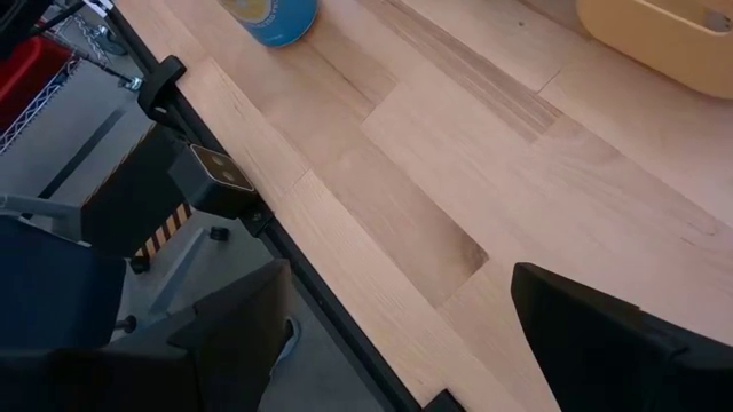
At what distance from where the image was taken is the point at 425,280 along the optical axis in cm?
23.5

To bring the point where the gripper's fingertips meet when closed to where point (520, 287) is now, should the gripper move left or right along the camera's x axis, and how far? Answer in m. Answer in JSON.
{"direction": "right", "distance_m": 0.031}

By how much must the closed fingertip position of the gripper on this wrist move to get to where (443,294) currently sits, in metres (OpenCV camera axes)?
(0.037, 0.036, 0.120)

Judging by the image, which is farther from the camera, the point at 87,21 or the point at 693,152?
the point at 87,21

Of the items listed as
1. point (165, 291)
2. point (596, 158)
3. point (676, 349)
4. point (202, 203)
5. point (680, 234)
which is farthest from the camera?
point (165, 291)

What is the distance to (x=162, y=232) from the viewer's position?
4.799 ft

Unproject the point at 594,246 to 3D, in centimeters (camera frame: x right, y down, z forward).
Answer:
(12.7, 2.2, 20.6)

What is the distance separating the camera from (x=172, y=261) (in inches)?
55.41

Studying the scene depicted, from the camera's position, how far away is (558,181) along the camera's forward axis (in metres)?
0.219

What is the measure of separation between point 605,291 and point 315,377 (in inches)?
41.77

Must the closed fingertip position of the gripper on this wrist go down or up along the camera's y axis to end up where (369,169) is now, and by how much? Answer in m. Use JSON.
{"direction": "up", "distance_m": 0.045}

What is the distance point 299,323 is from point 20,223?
2.554 ft

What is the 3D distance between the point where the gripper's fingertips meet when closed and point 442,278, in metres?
0.130

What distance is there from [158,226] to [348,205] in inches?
57.74

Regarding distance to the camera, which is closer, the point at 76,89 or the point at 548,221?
the point at 548,221

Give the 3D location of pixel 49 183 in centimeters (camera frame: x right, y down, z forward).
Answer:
(-154.1, -11.5, 177.1)

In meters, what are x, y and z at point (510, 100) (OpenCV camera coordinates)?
(0.093, -0.070, 0.240)

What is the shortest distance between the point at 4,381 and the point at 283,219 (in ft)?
0.822

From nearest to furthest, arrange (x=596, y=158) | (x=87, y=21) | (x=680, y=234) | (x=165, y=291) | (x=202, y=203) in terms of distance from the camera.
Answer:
(x=680, y=234), (x=596, y=158), (x=202, y=203), (x=165, y=291), (x=87, y=21)

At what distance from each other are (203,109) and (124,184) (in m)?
1.554

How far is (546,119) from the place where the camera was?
229 millimetres

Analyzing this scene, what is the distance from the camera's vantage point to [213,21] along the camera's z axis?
358mm

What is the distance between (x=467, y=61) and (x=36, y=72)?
1630 mm

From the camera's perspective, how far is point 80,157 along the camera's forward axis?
175.7 cm

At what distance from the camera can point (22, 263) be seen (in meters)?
0.897

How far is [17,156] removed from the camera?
1.657 metres

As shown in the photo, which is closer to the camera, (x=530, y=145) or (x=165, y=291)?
(x=530, y=145)
